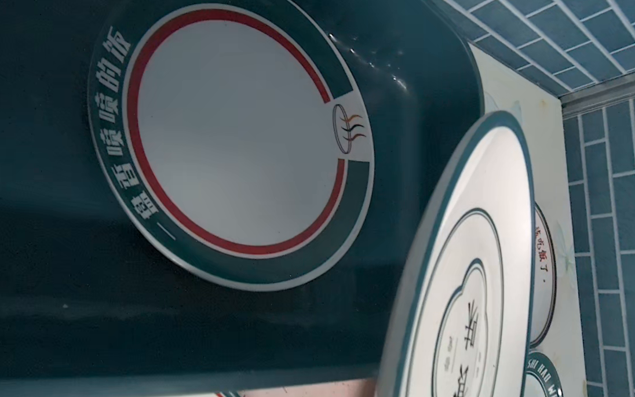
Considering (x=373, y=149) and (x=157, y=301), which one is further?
(x=373, y=149)

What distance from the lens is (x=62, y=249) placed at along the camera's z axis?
20.1 cm

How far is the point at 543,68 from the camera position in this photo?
59.1 centimetres

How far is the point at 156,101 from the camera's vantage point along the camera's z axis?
224mm

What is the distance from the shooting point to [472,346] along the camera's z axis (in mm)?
168

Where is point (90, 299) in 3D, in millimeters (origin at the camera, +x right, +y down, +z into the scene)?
(-108, 46, 203)

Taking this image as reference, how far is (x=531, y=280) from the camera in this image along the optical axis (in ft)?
0.664

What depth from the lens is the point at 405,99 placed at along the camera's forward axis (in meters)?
0.354

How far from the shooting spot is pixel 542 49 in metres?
0.534

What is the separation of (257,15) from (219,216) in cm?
12.6

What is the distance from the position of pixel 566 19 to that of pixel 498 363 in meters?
0.456

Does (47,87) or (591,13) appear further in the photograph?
(591,13)

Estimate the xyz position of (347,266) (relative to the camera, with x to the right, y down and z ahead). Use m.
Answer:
(0.025, 0.051, 0.300)

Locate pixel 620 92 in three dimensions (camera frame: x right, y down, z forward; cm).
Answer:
(51.9, -17.0, 61.2)

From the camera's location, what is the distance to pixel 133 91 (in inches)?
8.54

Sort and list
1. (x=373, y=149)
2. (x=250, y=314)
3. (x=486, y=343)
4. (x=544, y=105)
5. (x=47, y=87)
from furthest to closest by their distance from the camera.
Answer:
(x=544, y=105) > (x=373, y=149) > (x=250, y=314) > (x=47, y=87) > (x=486, y=343)

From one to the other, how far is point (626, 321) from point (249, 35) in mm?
728

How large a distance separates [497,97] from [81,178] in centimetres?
47.0

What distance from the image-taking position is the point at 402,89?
13.85 inches

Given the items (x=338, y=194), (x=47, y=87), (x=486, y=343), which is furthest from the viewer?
(x=338, y=194)

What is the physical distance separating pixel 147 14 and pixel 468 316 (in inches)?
8.49

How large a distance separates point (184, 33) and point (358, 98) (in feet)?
0.412

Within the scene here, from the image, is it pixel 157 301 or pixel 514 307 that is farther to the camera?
pixel 157 301
